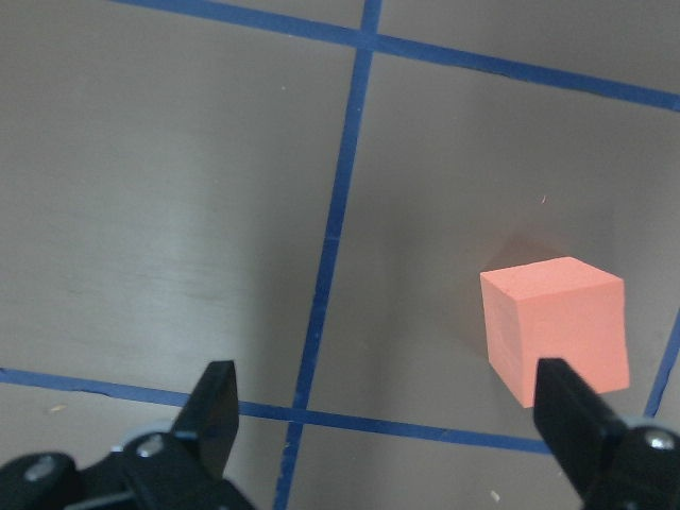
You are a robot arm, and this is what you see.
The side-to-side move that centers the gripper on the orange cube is 9.8cm to the right.
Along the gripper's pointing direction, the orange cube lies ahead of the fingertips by 10.8cm.
